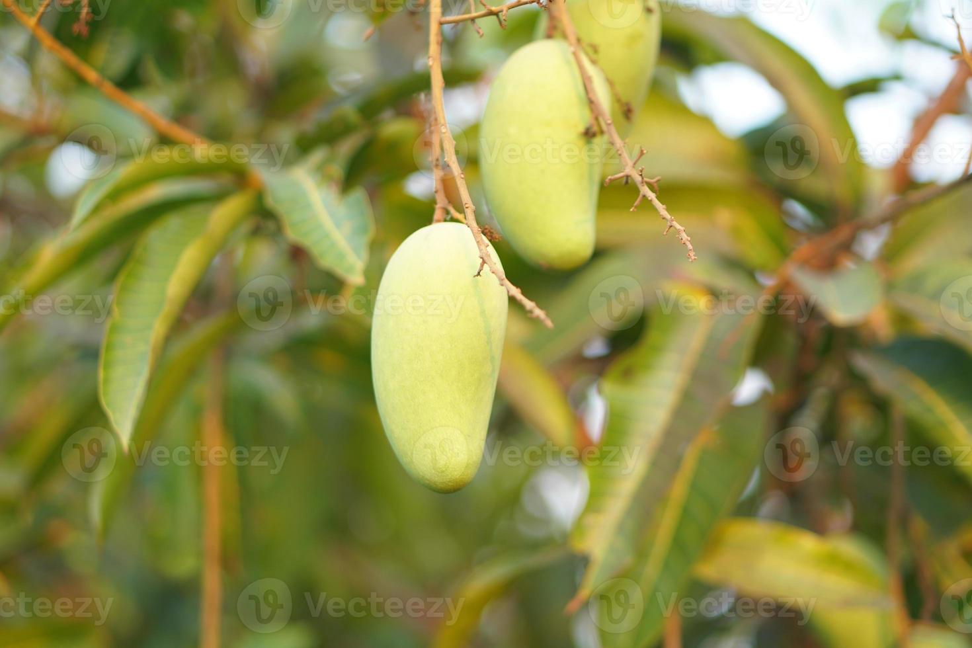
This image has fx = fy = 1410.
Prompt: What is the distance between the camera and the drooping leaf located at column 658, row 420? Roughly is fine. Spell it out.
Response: eight hundred thirty millimetres

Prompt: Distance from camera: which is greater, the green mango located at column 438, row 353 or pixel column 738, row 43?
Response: pixel column 738, row 43

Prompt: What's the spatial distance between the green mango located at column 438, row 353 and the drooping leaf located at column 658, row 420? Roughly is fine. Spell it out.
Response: two hundred fifty-eight millimetres

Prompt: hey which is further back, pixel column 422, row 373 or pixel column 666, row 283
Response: pixel column 666, row 283

